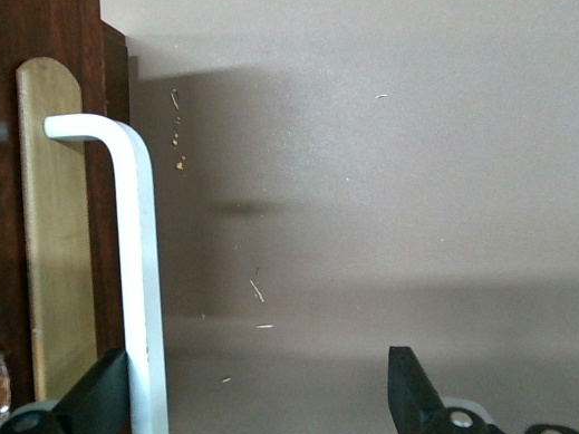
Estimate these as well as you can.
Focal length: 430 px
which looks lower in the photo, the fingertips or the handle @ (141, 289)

the fingertips

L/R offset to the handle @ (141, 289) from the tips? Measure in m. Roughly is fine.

0.04 m left

